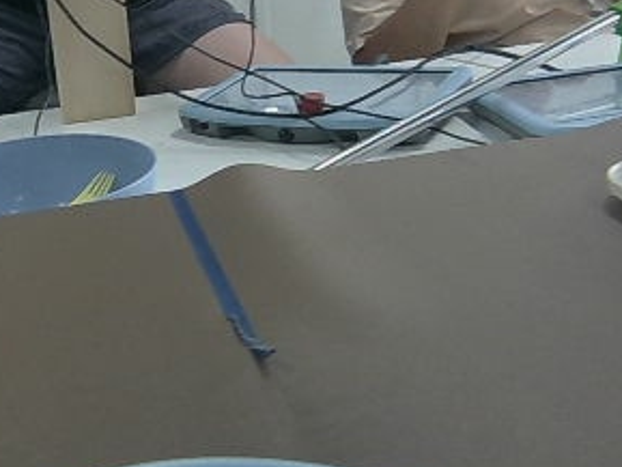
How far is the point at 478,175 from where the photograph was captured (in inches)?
26.34

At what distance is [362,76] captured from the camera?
1.221 meters

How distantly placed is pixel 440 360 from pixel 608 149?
303 millimetres

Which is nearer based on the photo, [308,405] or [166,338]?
[308,405]

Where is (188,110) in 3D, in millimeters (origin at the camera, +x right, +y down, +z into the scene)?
(-141, -142, 1146)

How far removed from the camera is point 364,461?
387 mm

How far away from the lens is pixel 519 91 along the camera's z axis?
1.134 m

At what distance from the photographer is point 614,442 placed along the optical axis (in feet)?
1.292

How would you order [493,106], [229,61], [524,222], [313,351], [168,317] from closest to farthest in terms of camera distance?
[313,351] → [168,317] → [524,222] → [493,106] → [229,61]

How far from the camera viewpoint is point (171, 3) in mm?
1485

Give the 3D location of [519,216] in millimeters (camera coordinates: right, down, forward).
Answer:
(119, -10, 599)

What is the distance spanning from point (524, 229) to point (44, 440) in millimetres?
301

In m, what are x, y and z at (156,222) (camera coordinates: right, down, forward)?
(-0.097, -0.007, 0.623)

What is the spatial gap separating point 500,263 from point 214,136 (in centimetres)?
63.8

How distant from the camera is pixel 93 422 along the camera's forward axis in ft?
1.368

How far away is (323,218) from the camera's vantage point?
61.2 cm

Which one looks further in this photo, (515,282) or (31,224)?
(31,224)

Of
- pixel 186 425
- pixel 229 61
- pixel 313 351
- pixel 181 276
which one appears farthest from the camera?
pixel 229 61

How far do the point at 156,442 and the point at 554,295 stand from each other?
21.3 centimetres

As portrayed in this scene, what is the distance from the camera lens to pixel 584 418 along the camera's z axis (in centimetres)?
40.8

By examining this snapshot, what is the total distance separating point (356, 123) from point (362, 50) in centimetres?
51.4

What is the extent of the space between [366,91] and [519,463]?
2.693ft

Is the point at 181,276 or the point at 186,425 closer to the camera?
the point at 186,425
